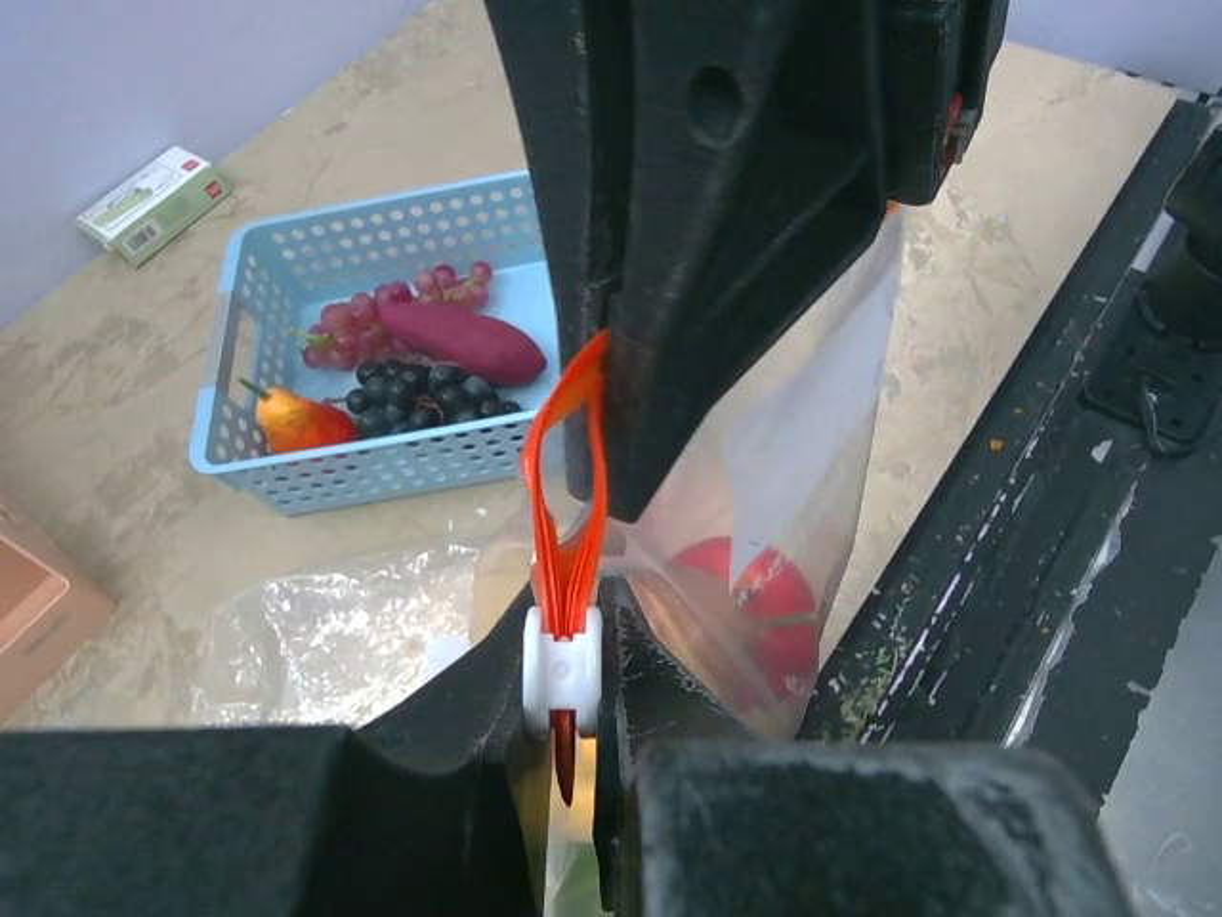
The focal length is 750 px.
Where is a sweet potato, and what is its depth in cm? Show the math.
Location: (485, 344)
Opposite edges: (387, 306), (543, 371)
Apparent size = √((543 - 387)² + (371 - 306)²) = 169 px
Actual size ≈ 11.4 cm
Distance = focal length × actual size / apparent size = 750 × 11.4 / 169 = 50.6 cm
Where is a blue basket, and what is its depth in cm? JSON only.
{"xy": [298, 262], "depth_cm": 56.0}
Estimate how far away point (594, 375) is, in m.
0.12
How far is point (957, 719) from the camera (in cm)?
39.5
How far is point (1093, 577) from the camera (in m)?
0.42
